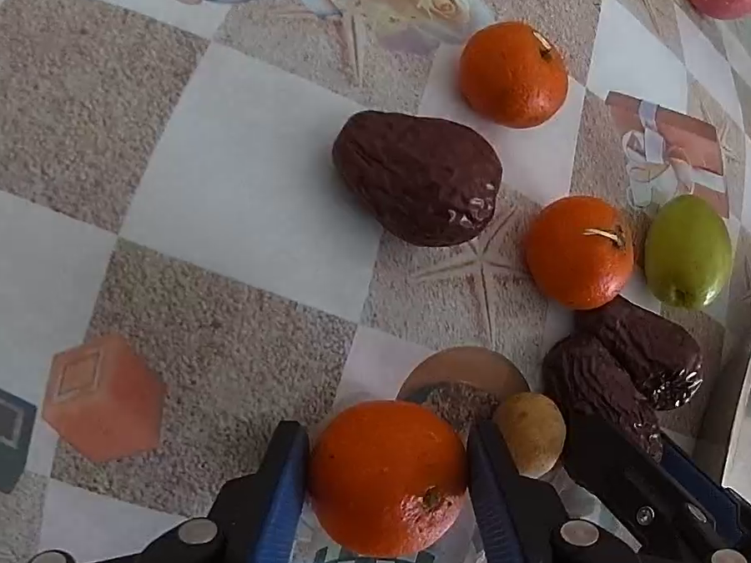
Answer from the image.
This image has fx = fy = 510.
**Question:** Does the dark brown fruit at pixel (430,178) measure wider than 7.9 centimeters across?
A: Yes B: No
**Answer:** B: No

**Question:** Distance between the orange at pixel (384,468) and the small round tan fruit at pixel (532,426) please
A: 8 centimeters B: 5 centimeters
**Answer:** B: 5 centimeters

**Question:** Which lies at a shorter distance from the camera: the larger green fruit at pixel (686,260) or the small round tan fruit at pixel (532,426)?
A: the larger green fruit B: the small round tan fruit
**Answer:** B: the small round tan fruit

